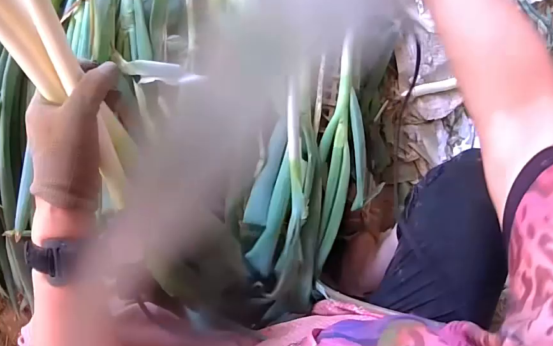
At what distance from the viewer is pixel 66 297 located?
257mm

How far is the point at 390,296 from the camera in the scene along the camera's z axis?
0.53 meters

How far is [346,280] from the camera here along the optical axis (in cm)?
84.7

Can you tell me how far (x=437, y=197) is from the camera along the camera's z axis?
1.655 feet

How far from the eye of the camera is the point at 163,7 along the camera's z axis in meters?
0.56

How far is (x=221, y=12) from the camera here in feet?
1.94

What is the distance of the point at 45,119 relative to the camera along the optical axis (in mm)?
262

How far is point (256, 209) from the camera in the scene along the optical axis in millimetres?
570

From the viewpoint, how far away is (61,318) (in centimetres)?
25.3
